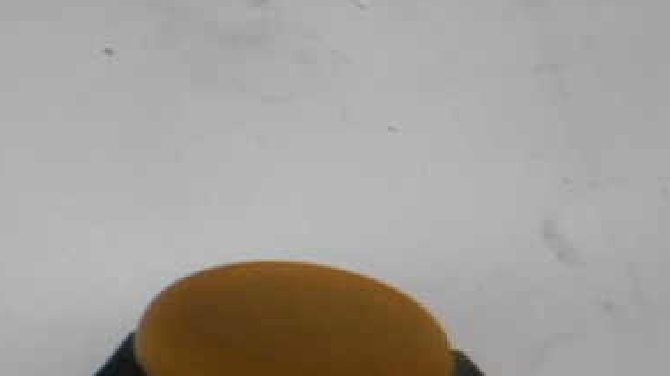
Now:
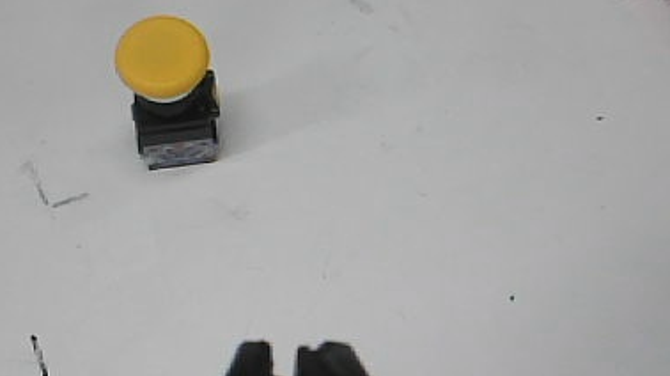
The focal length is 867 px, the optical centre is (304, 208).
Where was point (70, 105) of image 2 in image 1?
[18, 351]
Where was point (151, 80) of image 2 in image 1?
out of view
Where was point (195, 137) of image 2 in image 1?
out of view
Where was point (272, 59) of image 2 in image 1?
hidden
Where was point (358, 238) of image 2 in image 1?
out of view
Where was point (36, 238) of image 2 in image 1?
out of view
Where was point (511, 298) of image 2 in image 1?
out of view
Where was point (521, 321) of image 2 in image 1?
out of view
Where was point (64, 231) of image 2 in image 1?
out of view
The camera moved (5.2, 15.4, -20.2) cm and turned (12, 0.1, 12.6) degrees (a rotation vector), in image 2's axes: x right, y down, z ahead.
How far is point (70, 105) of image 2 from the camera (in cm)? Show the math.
Same point in image 1: (18, 351)
Lens distortion: small
Corrected for the turn = (18, 351) rotated by (-12, -0.1, -12.6) degrees = (59, 611)
Disparity in y = 611 - 105 = 506 px
Pixels from centre = 611 - 208 = 403 px
Depth = (focal length * move down - pixels from centre * move ahead) / disparity = (867 * 15.4 - 403 * (-20.2)) / 506 = (13351.8 - (-8140.6)) / 506 = 21492.4 / 506 = 42.5 cm
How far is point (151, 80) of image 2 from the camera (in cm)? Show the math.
Same point in image 1: out of view, so can't triangulate
Depth by eye ≈ 34.6 cm
